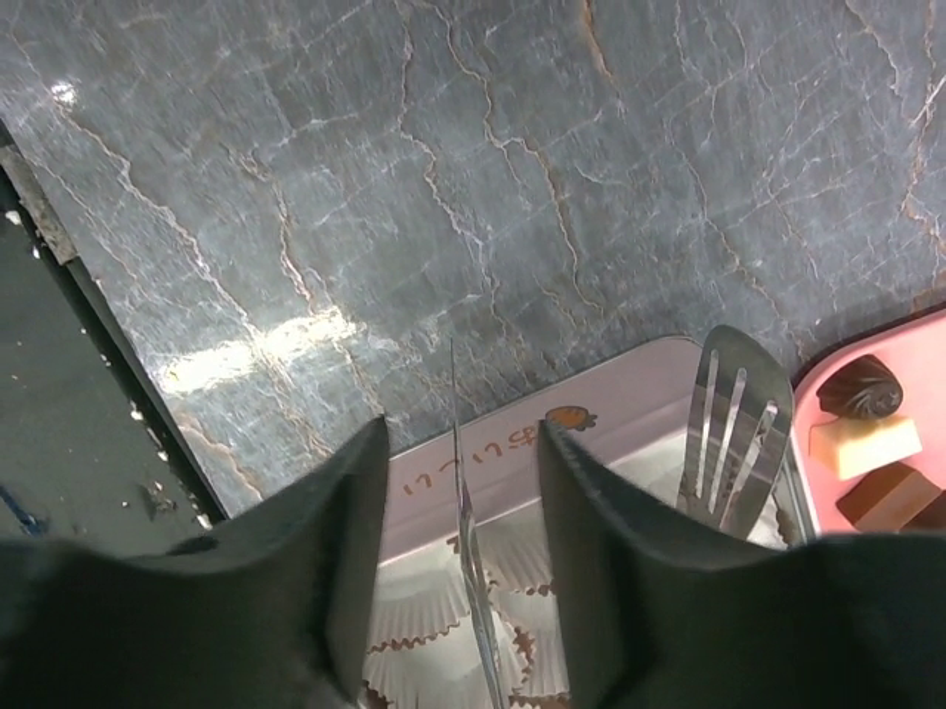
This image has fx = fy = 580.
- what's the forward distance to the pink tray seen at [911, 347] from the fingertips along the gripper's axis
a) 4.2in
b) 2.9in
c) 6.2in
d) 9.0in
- b)
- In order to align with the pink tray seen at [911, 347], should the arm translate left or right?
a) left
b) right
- b)
